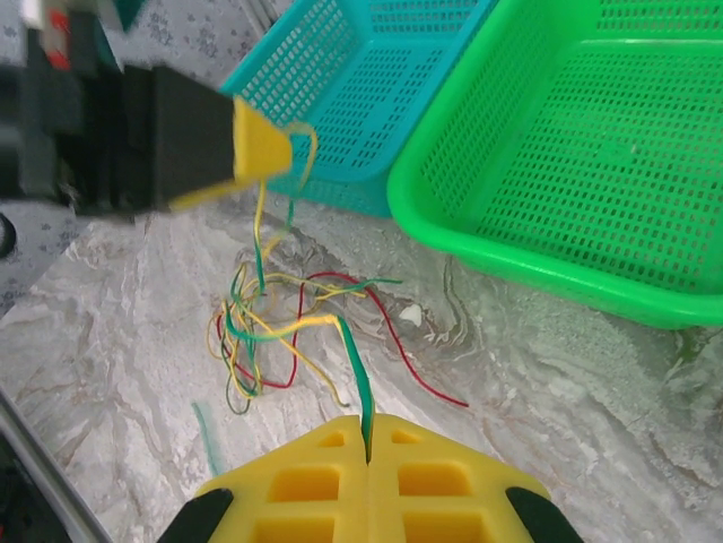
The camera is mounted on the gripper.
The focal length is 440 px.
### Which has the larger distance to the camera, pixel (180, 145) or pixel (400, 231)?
Pixel (400, 231)

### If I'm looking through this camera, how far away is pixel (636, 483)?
27.0 cm

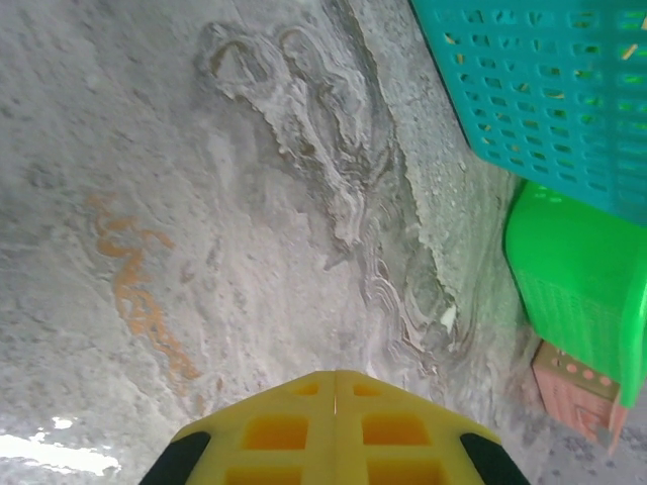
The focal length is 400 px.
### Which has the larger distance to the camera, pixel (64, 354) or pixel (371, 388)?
Pixel (64, 354)

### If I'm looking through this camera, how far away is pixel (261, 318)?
15.3 cm

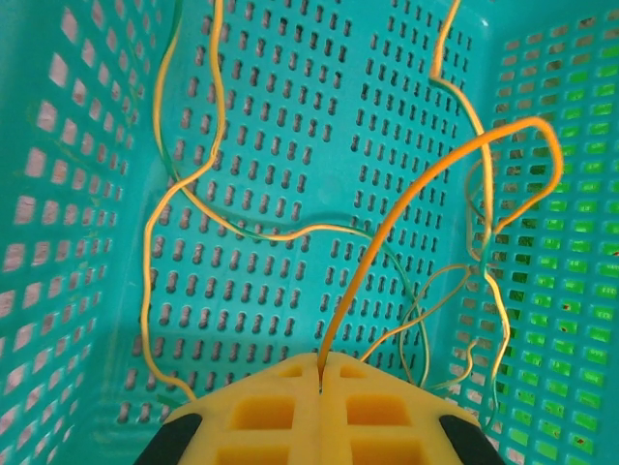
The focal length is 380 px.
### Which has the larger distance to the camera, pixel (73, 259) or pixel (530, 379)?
Pixel (530, 379)

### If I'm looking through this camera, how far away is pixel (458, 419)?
6.2 cm

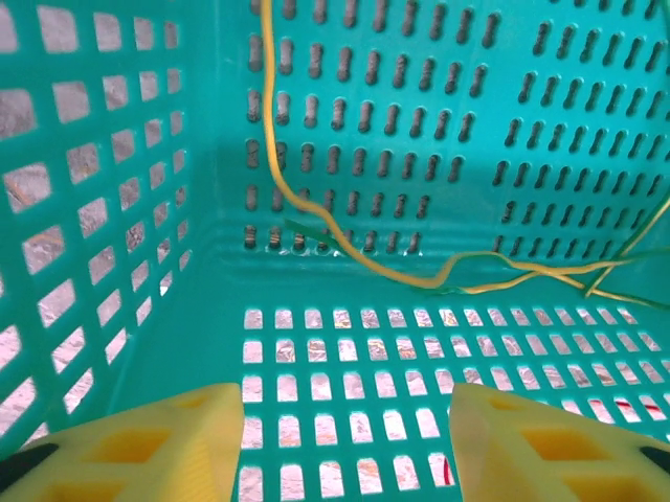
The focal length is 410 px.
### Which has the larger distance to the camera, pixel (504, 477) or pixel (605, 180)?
Pixel (605, 180)

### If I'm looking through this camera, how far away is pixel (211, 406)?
7.8 cm

